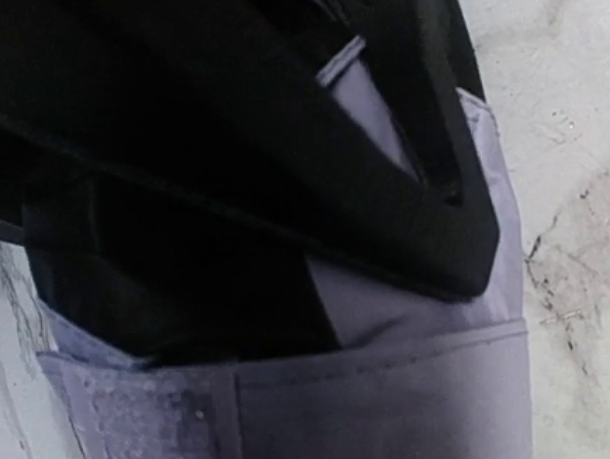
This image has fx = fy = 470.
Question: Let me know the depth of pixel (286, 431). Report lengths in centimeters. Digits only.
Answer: 4.6

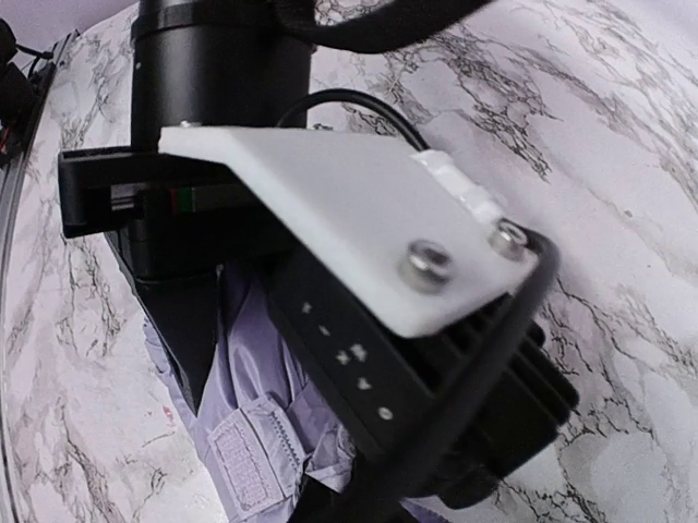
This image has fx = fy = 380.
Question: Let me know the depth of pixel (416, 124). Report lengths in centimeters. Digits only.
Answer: 22.0

